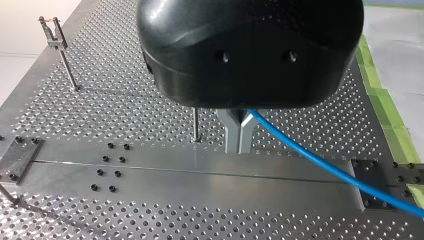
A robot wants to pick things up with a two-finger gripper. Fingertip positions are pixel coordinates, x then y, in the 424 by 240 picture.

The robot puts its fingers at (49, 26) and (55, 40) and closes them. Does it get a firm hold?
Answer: Yes

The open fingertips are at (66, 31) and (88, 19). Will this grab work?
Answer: No

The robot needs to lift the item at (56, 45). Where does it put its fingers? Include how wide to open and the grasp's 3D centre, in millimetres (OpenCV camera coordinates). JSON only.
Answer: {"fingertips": [[40, 39], [66, 27]], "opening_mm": 53, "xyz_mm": [-304, -181, 574]}

